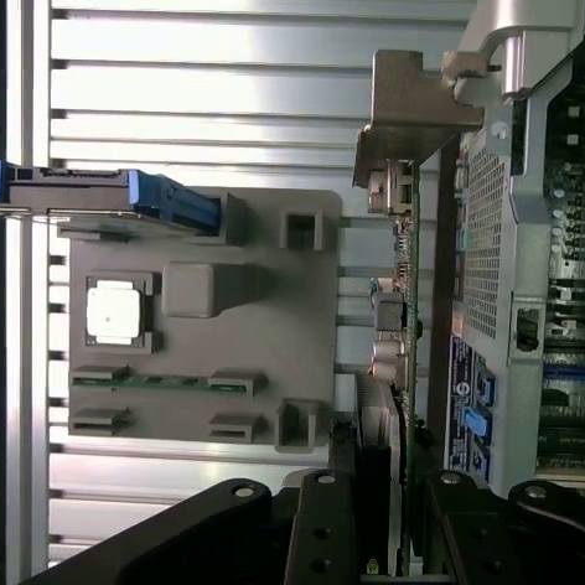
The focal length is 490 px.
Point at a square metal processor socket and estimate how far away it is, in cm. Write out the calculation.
Position in the image: (114, 300)
Edges: (114, 281), (114, 343)
Apparent size = 343 − 281 = 62 px
Actual size ≈ 4.9 cm
Depth = focal length × actual size ÷ apparent size = 490 × 4.9 ÷ 62 = 38.7 cm
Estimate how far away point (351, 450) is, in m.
0.129
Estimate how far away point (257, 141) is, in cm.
39.5
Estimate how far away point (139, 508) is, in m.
0.411
